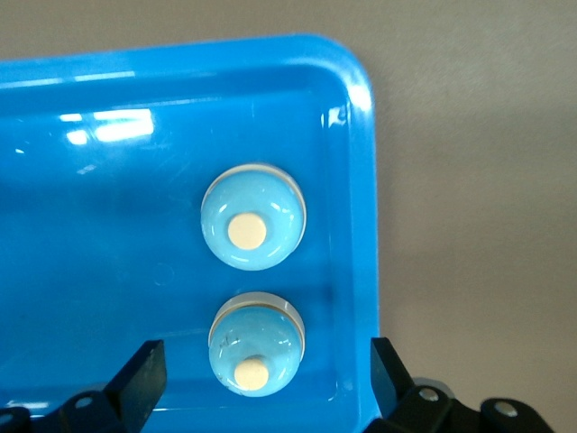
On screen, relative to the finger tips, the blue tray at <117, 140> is higher.
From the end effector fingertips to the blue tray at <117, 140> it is 15 cm.
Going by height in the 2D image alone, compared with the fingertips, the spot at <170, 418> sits lower.
